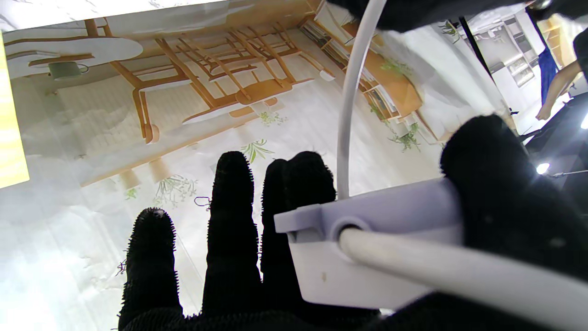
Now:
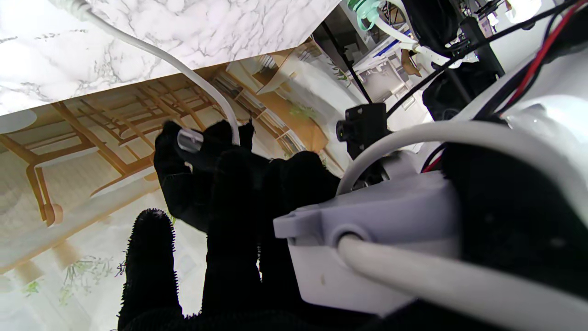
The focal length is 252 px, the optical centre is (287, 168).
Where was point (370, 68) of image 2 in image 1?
[479, 32]
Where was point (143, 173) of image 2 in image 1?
[228, 108]
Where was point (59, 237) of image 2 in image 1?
[155, 154]
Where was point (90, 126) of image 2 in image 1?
[185, 61]
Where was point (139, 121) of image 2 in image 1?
[228, 60]
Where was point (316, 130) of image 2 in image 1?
[410, 90]
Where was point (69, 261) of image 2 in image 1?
[161, 176]
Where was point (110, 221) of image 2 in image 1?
[197, 148]
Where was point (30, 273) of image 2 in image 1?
[131, 180]
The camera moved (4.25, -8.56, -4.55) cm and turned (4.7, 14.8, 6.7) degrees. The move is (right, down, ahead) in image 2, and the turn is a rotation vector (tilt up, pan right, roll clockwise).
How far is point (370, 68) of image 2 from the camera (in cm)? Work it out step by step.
Match in image 1: (479, 32)
Lens distortion: small
With the camera's turn undone = (479, 32) rotated by (-4.7, -14.8, -6.7) degrees = (374, 59)
Shift in y = 59 − 68 = -9 px, too small to triangulate
Depth by eye ≈ 276.3 cm
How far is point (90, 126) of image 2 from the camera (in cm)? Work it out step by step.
Match in image 1: (185, 61)
Lens distortion: small
With the camera's turn undone = (185, 61) rotated by (-4.7, -14.8, -6.7) degrees = (90, 88)
Shift in y = 88 − 126 = -38 px
Pixels from centre = 88 − 168 = -80 px
Depth = (focal length × move down − pixels from centre × move ahead) ÷ shift = (252 × (-8.56) − (-80) × (-4.55)) ÷ (-38) = (-2157.12 − 364) ÷ (-38) = -2521.12 ÷ (-38) = 66.3 cm
